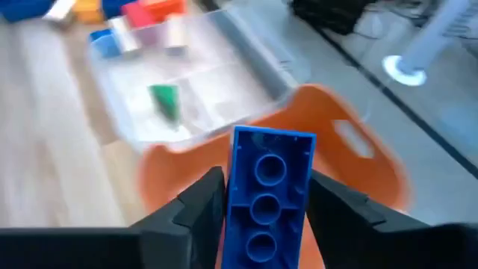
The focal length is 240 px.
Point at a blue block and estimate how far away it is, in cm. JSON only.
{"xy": [272, 152], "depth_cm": 9.4}
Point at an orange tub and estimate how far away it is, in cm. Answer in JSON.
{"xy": [172, 169], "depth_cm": 22.6}
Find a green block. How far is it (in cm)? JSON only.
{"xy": [163, 92], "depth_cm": 27.6}
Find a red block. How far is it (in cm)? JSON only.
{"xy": [138, 16], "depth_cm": 34.5}
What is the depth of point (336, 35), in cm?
192.1
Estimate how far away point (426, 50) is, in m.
1.579
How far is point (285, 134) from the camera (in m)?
0.093
